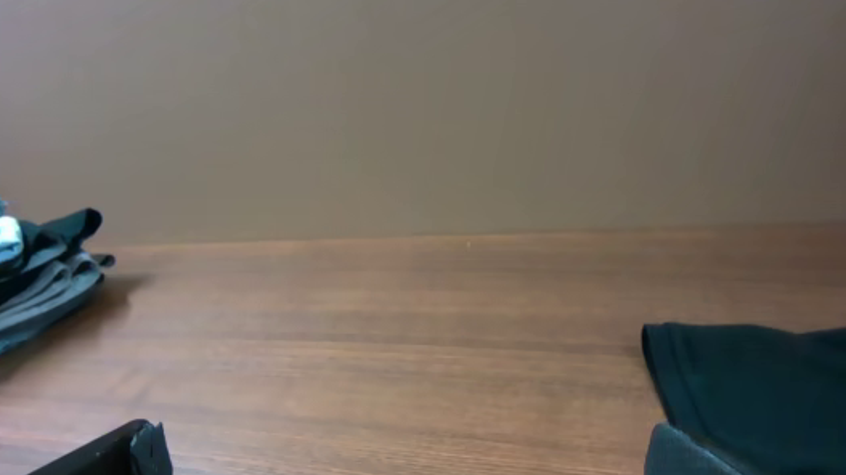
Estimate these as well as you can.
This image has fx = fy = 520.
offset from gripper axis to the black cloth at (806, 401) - Right 24.2 cm, down 14.0 cm
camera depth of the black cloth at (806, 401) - 31.4 cm
